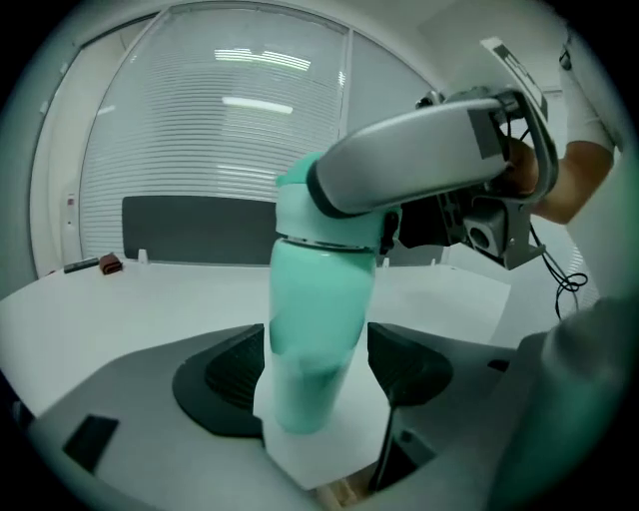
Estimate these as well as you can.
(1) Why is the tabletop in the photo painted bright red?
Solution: The tabletop is not red; it is white.
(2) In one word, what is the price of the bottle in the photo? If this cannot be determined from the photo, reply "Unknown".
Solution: Unknown
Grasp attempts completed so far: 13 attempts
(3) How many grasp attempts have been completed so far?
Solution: A total of 13 attempts have been completed so far.
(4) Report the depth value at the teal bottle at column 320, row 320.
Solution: 0.082 meters
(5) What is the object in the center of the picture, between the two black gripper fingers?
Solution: It is a teal bottle.
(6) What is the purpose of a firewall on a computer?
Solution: A firewall monitors network traffic and blocks connections that are not permitted.
